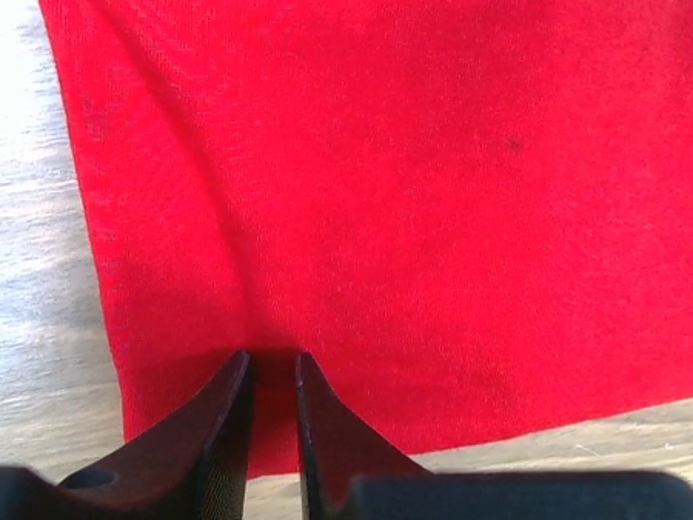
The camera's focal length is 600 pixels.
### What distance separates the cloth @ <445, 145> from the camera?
about 0.147m

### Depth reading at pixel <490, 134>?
about 0.150m

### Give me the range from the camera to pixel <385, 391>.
about 0.161m

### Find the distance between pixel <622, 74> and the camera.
about 0.156m

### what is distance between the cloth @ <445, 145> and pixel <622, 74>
about 0.049m

